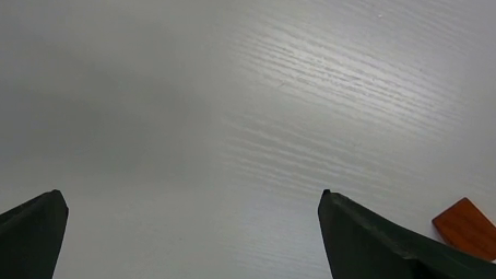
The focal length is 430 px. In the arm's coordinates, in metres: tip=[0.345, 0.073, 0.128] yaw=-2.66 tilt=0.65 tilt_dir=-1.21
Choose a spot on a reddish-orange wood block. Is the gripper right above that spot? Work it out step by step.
Reddish-orange wood block: pixel (465, 229)
Going straight down, the gripper lands at: (179, 133)
Gap right in the image ≈ 0.195 m
Gap up in the image ≈ -0.070 m
Image right, in the arm's axes = (cos(yaw), sin(yaw)) = (cos(-2.66), sin(-2.66)) = (-0.886, -0.463)
Image up, in the arm's axes = (-sin(yaw), cos(yaw)) = (0.463, -0.886)
Move = gap right * image right + gap up * image up = 0.195 * (-0.886, -0.463) + (-0.070) * (0.463, -0.886) = (-0.205, -0.028) m
Goal = tip + move = (0.345, 0.073) + (-0.205, -0.028) = (0.140, 0.045) m
Length of the move = sqrt((-0.205)^2 + (-0.028)^2) = 0.207 m
Lined up (within 0.02 m)? 0.207 >= 0.02, so no
